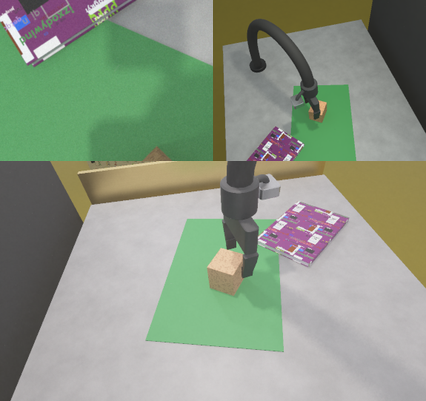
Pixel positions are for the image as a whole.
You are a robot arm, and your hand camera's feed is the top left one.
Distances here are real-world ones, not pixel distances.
The point at <73, 27> lies at a distance from the point at <29, 154> of about 0.12 m.
The estimated depth of the point at <149, 54> from the camera is 0.20 m.
The point at <157, 81> has a depth from the camera of 0.20 m.
Measured from the camera, the point at <7, 130> is 0.21 m away.
The range from the camera to the point at <73, 27> is 0.20 m.
